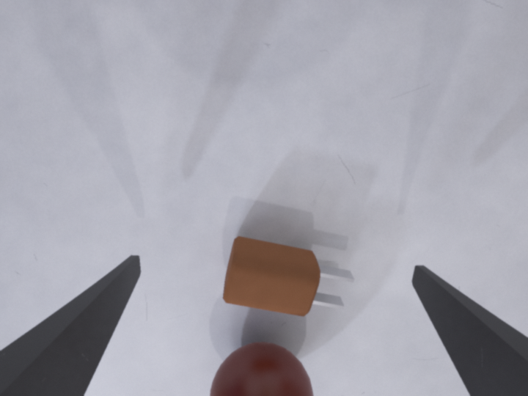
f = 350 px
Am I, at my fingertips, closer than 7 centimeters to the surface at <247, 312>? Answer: Yes.
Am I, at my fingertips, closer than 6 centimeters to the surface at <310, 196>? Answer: Yes.
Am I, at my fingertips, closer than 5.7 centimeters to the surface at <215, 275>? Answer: Yes.
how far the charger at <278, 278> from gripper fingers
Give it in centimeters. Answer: 0.3 centimeters.
